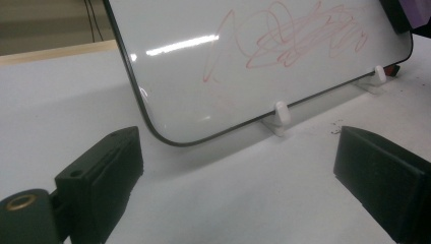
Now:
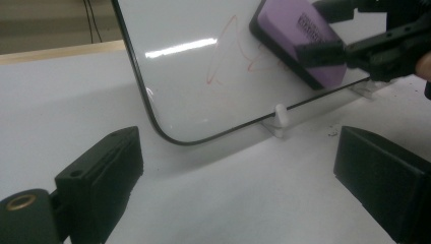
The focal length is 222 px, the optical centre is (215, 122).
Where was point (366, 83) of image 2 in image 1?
[370, 78]
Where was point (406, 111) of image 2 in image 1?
[412, 106]
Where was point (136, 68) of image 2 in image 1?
[129, 68]
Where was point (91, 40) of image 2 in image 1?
[93, 39]
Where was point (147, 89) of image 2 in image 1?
[141, 89]
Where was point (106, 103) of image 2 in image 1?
[102, 103]
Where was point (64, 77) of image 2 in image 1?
[61, 78]
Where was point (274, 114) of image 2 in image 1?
[275, 112]
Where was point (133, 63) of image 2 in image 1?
[125, 62]
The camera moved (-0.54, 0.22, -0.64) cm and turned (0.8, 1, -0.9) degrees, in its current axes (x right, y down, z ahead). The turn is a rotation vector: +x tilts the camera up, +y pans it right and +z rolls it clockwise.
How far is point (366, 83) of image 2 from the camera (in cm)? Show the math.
Match in image 1: (370, 78)
Lens distortion: small
With the camera's turn undone = (370, 78) rotated by (-0.8, -1, 0.9) degrees = (365, 84)
Parallax in x = 365 - 366 = -1 px, too small to triangulate
Depth by eye ≈ 29.7 cm
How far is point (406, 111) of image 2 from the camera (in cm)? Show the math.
Match in image 1: (412, 106)
Lens distortion: small
With the camera's turn undone = (412, 106) rotated by (-0.8, -1, 0.9) degrees = (405, 112)
Parallax in x = 405 - 406 = -1 px, too small to triangulate
Depth by eye ≈ 28.7 cm
